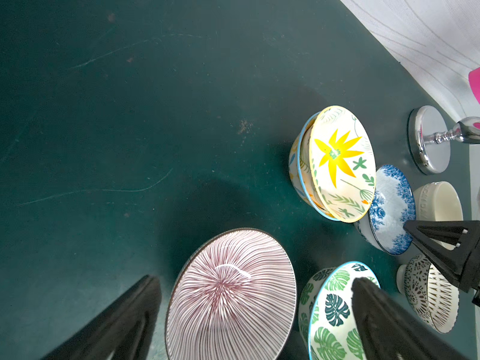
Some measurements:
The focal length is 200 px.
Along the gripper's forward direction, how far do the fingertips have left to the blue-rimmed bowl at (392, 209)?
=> 18.1 centimetres
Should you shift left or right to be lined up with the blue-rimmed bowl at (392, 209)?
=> right
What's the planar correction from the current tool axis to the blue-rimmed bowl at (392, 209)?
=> right: 20.1 centimetres / down: 8.9 centimetres
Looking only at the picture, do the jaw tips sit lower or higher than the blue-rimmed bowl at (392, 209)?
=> lower
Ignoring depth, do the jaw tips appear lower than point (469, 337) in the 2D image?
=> no
